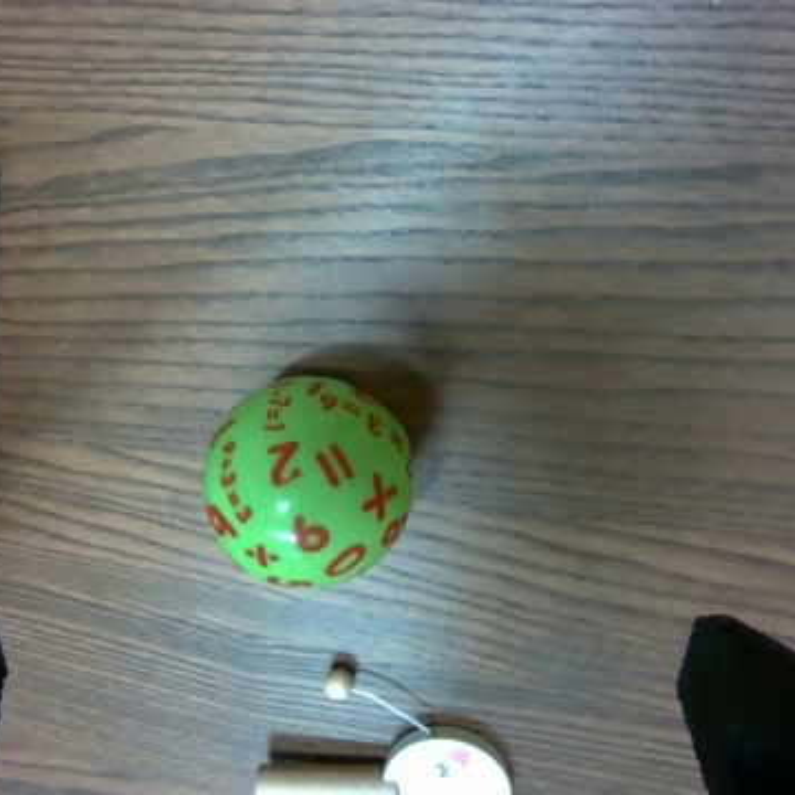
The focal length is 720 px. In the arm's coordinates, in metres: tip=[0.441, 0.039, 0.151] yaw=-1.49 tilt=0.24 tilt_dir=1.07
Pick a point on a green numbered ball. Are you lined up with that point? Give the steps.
Green numbered ball: at (310, 444)
Where the gripper would land: (426, 364)
Offset right in the image ~ -0.027 m
Offset up in the image ~ -0.010 m
Image right, in the arm's axes = (cos(yaw), sin(yaw)) = (cos(-1.49), sin(-1.49)) = (0.081, -0.997)
Image up, in the arm's axes = (-sin(yaw), cos(yaw)) = (0.997, 0.081)
Move = offset right * image right + offset up * image up = -0.027 * (0.081, -0.997) + (-0.010) * (0.997, 0.081) = (-0.012, 0.026) m
Target = tip + move = (0.441, 0.039) + (-0.012, 0.026) = (0.429, 0.065) m
Length of the move = sqrt((-0.012)**2 + 0.026**2) = 0.029 m
Lined up (within 0.02 m)? 0.029 >= 0.02, so no
